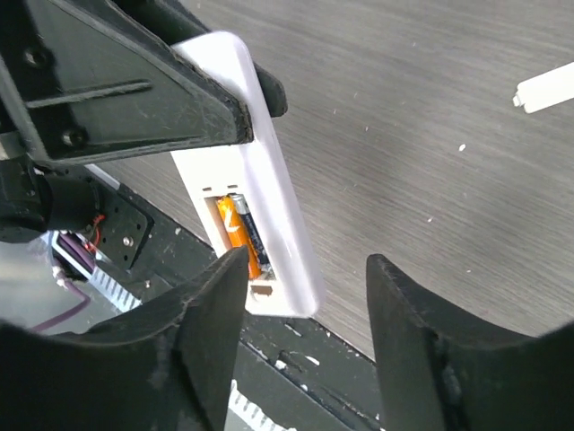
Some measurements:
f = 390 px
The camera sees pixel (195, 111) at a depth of 13.6 cm.
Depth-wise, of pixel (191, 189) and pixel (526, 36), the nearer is pixel (191, 189).
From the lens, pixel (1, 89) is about 14.5 cm away.
